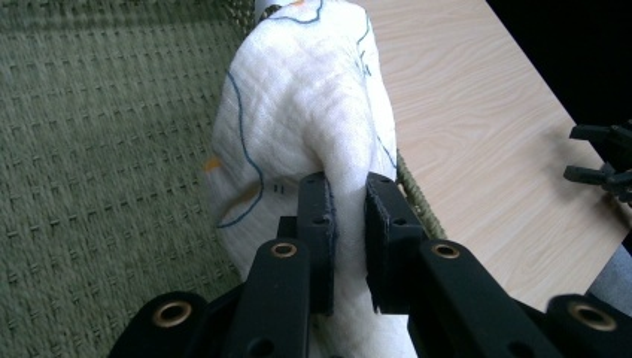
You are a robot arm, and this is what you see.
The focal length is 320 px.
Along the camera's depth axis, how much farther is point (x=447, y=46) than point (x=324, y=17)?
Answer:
14.2 inches
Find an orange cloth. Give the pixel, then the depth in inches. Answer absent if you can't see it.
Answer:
absent
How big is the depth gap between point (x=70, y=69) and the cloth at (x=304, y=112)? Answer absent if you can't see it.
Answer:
5.7 inches
